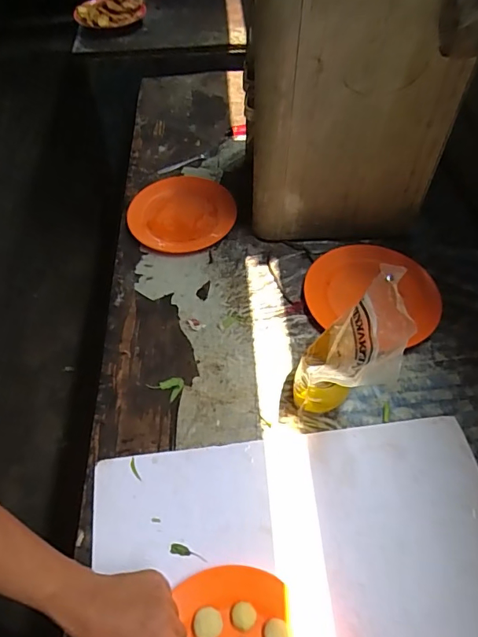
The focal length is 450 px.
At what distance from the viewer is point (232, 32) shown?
122.4 cm

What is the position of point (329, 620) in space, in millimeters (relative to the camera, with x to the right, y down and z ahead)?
(102, 348, 551)

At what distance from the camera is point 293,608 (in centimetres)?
55.3

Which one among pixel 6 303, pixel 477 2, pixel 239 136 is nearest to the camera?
pixel 477 2

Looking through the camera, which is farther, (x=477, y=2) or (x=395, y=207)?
(x=395, y=207)

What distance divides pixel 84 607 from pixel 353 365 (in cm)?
39.0

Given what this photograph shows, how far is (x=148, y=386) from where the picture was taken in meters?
0.71

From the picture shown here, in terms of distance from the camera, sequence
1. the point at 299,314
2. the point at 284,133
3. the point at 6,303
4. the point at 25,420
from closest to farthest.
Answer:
the point at 284,133 → the point at 299,314 → the point at 25,420 → the point at 6,303

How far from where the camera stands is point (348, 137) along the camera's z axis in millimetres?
734

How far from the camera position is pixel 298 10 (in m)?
0.54

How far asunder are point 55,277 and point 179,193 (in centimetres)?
101.4

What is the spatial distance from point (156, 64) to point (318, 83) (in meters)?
0.71

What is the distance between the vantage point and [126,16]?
1148 mm

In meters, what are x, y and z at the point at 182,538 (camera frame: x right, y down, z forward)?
(-0.076, 0.280, 0.589)

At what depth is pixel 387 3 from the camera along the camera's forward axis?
1.957ft

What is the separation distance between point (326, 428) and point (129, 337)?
0.35 m

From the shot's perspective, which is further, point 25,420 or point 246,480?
point 25,420

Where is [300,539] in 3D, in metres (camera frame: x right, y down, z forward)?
(0.076, 0.281, 0.598)

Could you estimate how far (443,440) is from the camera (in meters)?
0.68

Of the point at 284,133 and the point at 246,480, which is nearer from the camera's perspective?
the point at 246,480

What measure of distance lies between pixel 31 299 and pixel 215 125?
1029 mm

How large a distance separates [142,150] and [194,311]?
1.516 ft

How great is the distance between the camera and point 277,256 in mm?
866
